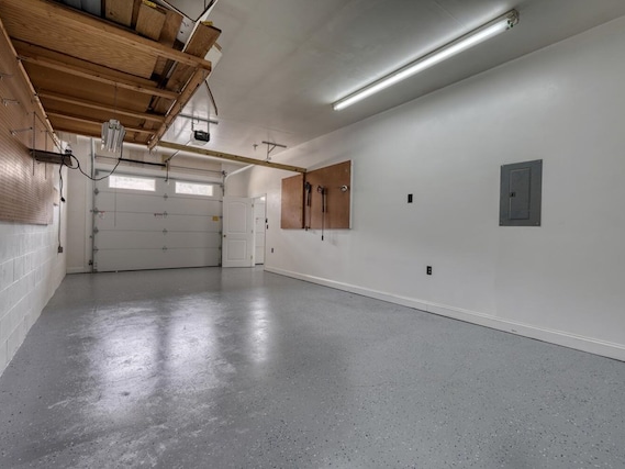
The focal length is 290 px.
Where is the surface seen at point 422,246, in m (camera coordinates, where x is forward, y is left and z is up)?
(4.03, -1.52, -0.17)

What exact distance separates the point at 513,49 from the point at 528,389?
3182 millimetres

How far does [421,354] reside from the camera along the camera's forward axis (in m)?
2.54

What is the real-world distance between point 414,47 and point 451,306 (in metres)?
3.00

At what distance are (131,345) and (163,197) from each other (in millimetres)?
6169

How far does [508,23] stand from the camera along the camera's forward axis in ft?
8.35

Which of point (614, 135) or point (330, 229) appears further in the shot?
point (330, 229)

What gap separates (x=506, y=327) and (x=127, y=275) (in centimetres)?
734

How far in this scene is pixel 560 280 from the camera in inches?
112

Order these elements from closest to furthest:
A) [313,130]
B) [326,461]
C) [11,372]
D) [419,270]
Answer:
[326,461], [11,372], [419,270], [313,130]

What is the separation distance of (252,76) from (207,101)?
1110 millimetres

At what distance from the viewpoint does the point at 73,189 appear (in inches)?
266

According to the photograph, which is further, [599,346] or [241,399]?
[599,346]

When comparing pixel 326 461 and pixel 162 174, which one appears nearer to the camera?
pixel 326 461

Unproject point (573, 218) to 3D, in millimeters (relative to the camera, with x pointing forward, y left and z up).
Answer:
(2782, -2492, 157)

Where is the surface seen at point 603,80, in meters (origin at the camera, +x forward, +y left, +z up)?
(2.63, -2.63, 1.39)

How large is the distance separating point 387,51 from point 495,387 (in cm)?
319

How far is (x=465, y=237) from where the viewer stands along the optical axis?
357 cm

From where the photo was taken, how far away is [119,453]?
133 cm

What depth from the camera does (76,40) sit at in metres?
2.19

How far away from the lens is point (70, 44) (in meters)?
2.26

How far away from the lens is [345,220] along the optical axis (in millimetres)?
5244

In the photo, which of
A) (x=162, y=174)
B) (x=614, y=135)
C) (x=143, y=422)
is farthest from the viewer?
(x=162, y=174)
